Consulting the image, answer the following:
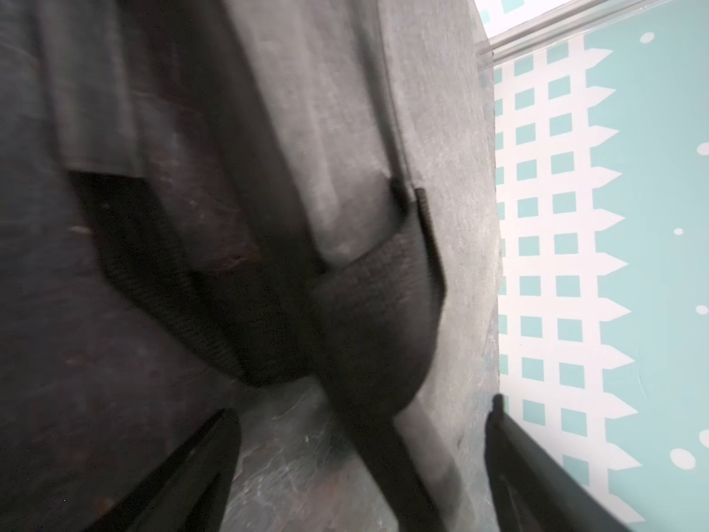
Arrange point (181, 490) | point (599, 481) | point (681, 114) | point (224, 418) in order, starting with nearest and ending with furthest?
point (181, 490)
point (224, 418)
point (681, 114)
point (599, 481)

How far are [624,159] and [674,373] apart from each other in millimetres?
282

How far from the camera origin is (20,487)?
0.076 meters

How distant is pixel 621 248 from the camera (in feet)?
1.399

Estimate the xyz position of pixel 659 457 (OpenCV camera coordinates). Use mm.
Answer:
(408, 240, 396)

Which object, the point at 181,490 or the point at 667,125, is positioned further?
the point at 667,125

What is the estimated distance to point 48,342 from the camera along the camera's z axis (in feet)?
0.264

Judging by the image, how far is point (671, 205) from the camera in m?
0.391

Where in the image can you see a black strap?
(372, 322)

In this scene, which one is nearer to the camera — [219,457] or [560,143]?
[219,457]

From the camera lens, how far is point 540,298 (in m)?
0.500

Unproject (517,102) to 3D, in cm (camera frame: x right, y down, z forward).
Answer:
(29.6, -27.8, 53.0)

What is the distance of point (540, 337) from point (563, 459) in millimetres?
179

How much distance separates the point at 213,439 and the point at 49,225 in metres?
0.069

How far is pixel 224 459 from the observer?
0.298 ft

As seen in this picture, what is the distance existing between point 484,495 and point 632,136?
494mm

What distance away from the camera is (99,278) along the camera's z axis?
0.291 feet

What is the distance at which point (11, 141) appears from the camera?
0.242 ft
